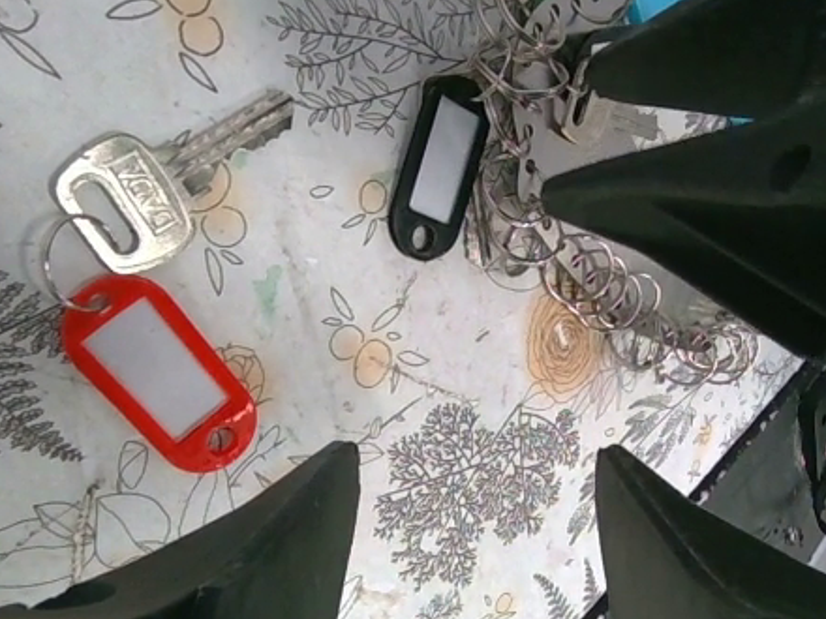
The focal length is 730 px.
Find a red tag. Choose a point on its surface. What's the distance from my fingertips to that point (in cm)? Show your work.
Where the fingertips would meet: pixel (472, 455), depth ≈ 14.9 cm
Red tag: pixel (137, 346), depth ≈ 14.3 cm
Forward = object depth − fingertip depth = 14.3 − 14.9 = -0.6 cm
Right of the fingertips ≈ -6.6 cm
Down from the fingertips ≈ -2.2 cm
Total distance = √(forward² + right² + down²) = √((-0.6)² + (-6.6)² + (-2.2)²) = 7.0 cm
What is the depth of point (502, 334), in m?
0.219
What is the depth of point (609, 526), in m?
0.136
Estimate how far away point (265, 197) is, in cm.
16.0
